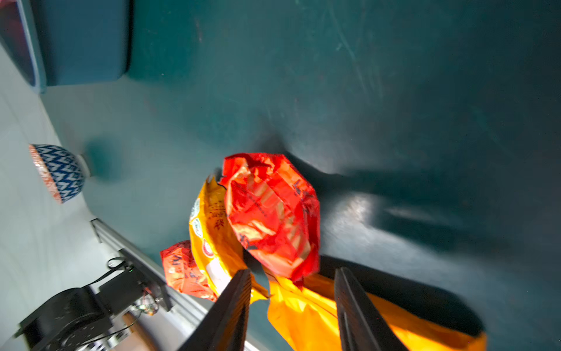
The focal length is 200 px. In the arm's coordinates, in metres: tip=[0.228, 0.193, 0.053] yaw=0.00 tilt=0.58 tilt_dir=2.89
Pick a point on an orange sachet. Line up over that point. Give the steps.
Orange sachet: pixel (306, 319)
Going straight down, the gripper lands at: (298, 276)
Offset right in the picture ~ -0.003 m
Offset up in the picture ~ -0.052 m
Picture right, in the arm's axes = (cos(yaw), sin(yaw)) = (cos(0.00), sin(0.00)) = (1.000, 0.000)
Picture up, in the arm's axes = (-sin(yaw), cos(yaw)) = (0.000, 1.000)
Move = offset right * picture right + offset up * picture up = -0.003 * (1.000, 0.000) + (-0.052) * (0.000, 1.000) = (-0.003, -0.052) m
Target = tip + move = (0.228, 0.193) + (-0.003, -0.052) = (0.225, 0.141) m
Length of the move = sqrt((-0.003)**2 + (-0.052)**2) = 0.052 m
Already lined up (within 0.02 m)? 0.052 >= 0.02, so no
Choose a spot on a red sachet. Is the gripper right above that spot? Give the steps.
Red sachet: pixel (270, 213)
Going straight down, the gripper lands at: (298, 276)
Offset right in the picture ~ -0.019 m
Offset up in the picture ~ 0.028 m
Picture right, in the arm's axes = (cos(yaw), sin(yaw)) = (cos(0.00), sin(0.00)) = (1.000, 0.000)
Picture up, in the arm's axes = (-sin(yaw), cos(yaw)) = (0.000, 1.000)
Move = offset right * picture right + offset up * picture up = -0.019 * (1.000, 0.000) + 0.028 * (0.000, 1.000) = (-0.019, 0.028) m
Target = tip + move = (0.228, 0.193) + (-0.019, 0.028) = (0.209, 0.221) m
Length of the move = sqrt((-0.019)**2 + 0.028**2) = 0.034 m
Lined up (within 0.02 m)? 0.034 >= 0.02, so no
